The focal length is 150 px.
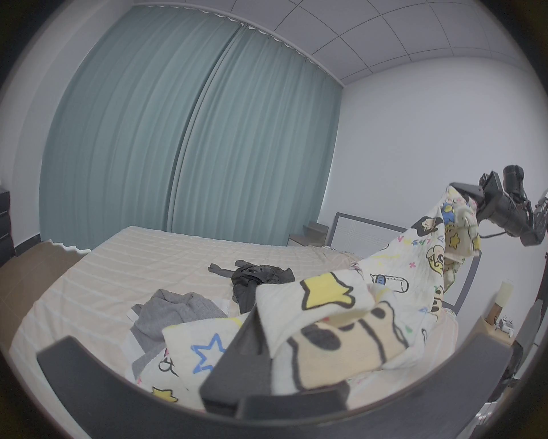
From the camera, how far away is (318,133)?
1699 millimetres

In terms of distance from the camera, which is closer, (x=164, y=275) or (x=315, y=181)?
(x=164, y=275)

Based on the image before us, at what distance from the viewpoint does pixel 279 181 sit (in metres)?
1.535

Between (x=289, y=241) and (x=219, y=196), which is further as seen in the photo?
(x=289, y=241)

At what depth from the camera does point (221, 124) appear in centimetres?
115.2

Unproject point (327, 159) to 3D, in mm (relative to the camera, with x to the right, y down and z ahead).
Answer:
(736, -816, 1848)

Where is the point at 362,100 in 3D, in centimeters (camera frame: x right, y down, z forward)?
(120.0, -159.3, 144.9)

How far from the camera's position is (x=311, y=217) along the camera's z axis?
195.3 cm

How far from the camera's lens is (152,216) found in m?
1.042

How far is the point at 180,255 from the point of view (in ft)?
2.300

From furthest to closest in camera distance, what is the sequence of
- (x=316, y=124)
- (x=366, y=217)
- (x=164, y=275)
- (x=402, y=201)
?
(x=316, y=124) > (x=366, y=217) > (x=402, y=201) > (x=164, y=275)

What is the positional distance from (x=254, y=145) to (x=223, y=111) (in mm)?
438

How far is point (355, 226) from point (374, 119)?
1.292 metres

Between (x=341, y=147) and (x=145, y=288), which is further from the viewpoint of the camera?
(x=341, y=147)

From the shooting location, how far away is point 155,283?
1.440 feet

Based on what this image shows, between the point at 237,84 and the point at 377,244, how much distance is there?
2.040 meters

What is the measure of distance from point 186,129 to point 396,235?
2013 millimetres

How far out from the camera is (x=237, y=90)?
1.134 metres

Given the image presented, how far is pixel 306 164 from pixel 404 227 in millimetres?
1244

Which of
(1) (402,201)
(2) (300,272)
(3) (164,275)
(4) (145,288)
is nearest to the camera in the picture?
(4) (145,288)

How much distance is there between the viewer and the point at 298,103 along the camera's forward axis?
1469mm

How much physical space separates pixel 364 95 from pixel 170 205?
2.620m

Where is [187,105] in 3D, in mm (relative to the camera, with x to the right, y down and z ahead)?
(-736, -986, 967)
